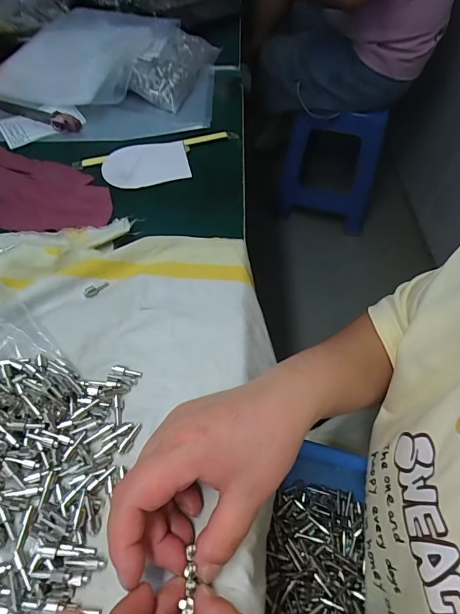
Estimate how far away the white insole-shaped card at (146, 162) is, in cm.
44.4
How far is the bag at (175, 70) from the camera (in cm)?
55.2
